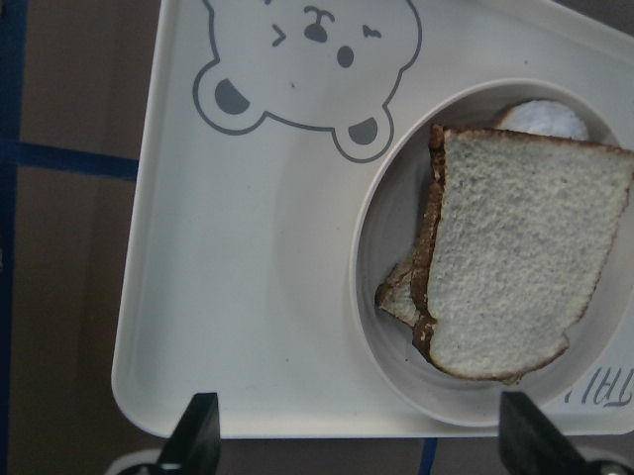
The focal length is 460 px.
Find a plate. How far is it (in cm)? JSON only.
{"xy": [388, 223], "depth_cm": 24.9}
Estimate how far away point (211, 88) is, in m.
0.211
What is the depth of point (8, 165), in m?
0.193
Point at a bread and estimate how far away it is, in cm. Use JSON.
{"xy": [500, 272], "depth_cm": 23.8}
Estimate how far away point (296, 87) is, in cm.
22.4
